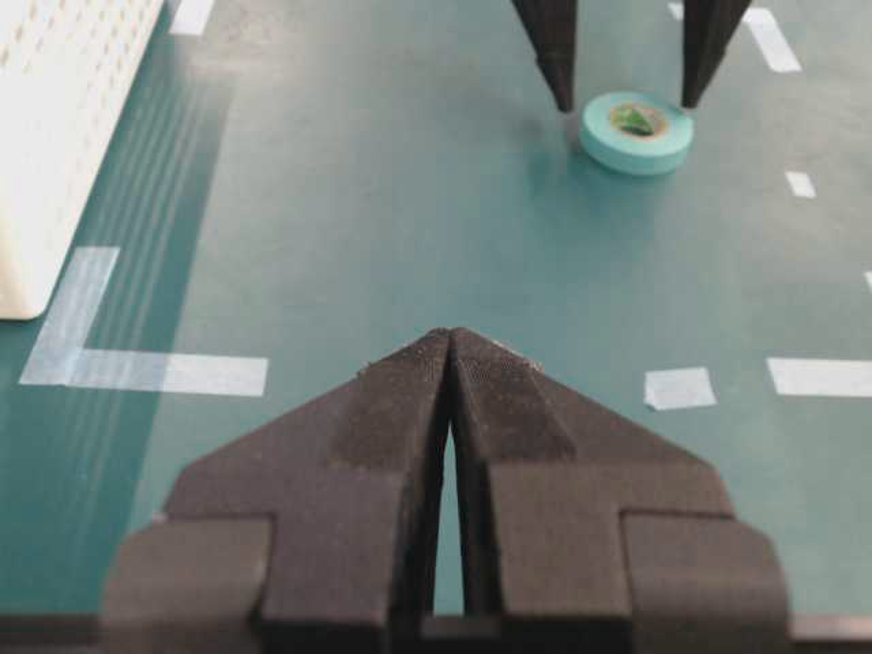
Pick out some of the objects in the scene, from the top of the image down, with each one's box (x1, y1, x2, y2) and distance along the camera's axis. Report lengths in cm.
white perforated plastic basket: [0, 0, 164, 319]; 34.6 cm
teal tape roll: [580, 93, 694, 176]; 44.7 cm

